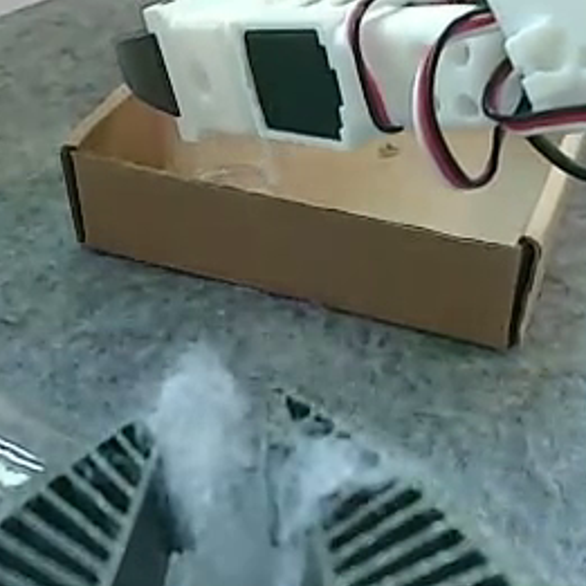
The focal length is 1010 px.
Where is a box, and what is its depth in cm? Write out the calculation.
Position in the image: (362, 232)
Edge pixels: (69, 137), (547, 253)
Size in the image = sqrt((547 - 69)^2 + (253 - 137)^2) = 492 px
Real size: about 15.1 cm
Depth = focal length * real size / size in the image = 1010 * 15.1 / 492 = 31.0 cm
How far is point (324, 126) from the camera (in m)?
0.220
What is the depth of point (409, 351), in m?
0.301
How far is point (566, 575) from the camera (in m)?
0.239
